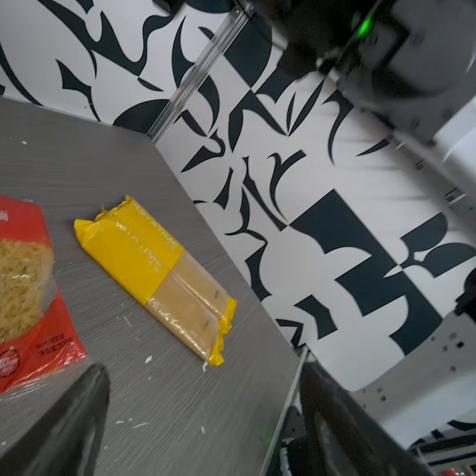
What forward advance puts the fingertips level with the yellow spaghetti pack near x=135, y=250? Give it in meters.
~0.315 meters
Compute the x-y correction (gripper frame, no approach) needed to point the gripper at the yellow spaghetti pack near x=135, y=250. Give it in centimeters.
left: 10.5 centimeters; down: 14.0 centimeters
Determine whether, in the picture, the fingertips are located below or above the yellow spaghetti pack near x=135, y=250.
below
